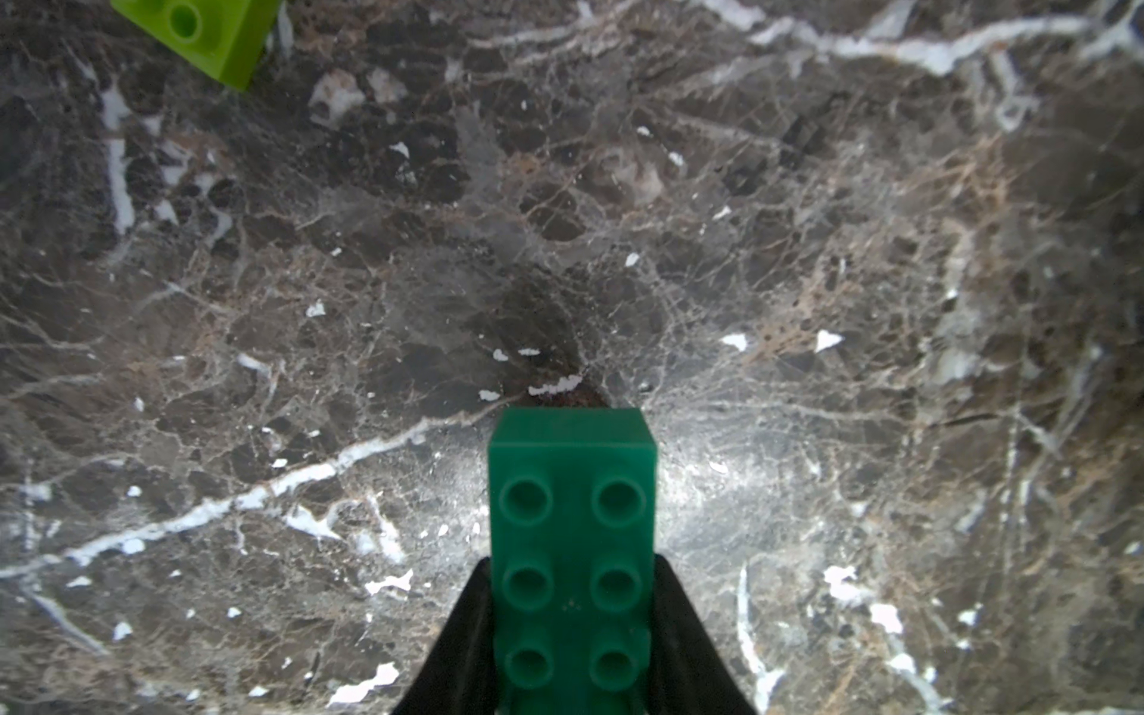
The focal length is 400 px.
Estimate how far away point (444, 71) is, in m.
0.114
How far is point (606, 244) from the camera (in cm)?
12.2
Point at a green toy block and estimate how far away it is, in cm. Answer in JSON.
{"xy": [569, 460], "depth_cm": 7.3}
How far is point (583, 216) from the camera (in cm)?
12.1
